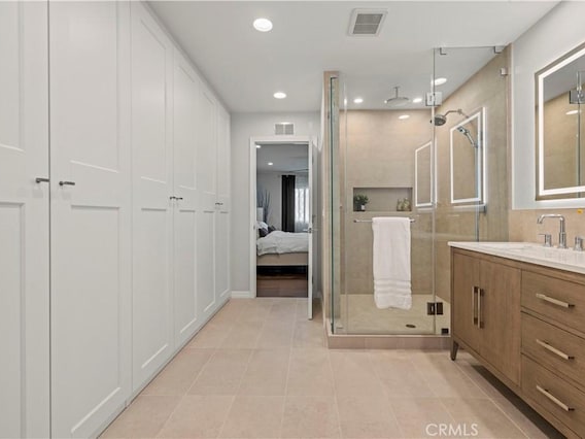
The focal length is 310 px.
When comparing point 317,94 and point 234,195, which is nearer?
point 317,94

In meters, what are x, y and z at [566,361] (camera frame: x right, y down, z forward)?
(1.15, 0.59, 1.25)

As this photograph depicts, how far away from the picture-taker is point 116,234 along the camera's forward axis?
1686 mm

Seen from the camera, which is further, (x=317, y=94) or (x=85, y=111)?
(x=317, y=94)

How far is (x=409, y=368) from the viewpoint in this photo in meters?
2.16

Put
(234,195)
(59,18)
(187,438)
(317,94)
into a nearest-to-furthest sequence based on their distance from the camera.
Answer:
(59,18), (187,438), (317,94), (234,195)

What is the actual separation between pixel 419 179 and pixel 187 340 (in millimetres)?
2425

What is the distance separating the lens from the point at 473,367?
2155 mm

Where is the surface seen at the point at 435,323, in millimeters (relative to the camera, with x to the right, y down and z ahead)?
(1200, 868, 2554)

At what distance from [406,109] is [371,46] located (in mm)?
594

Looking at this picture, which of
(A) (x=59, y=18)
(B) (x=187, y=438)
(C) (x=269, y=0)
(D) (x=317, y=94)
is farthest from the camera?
(D) (x=317, y=94)

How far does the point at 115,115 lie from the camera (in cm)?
168

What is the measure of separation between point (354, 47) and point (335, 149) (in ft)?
2.68

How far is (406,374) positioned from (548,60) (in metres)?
2.38

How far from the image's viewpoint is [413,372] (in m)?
2.10

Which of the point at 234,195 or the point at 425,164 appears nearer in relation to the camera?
the point at 425,164

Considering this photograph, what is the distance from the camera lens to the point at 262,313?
11.5ft

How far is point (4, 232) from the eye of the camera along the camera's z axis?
1.07 meters

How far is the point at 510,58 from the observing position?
2478 millimetres

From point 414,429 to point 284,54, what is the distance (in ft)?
8.98

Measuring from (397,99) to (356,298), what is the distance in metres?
1.77

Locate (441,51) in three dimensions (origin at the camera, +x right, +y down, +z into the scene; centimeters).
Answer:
(123, -139, 252)

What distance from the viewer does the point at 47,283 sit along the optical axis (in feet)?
4.05
